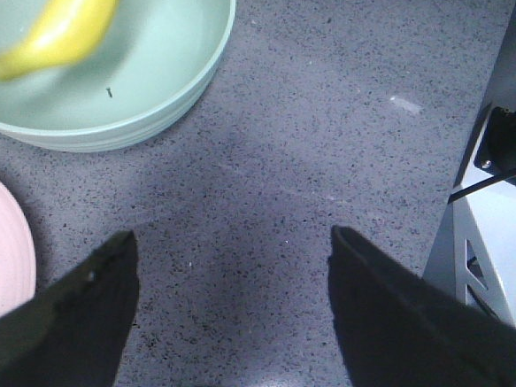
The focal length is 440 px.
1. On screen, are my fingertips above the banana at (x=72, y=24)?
No.
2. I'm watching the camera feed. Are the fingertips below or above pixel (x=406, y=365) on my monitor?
Above.
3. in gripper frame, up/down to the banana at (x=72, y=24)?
55 mm up.
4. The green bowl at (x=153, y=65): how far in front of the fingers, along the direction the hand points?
~249 mm.
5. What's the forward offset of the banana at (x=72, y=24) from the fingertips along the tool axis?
~153 mm.
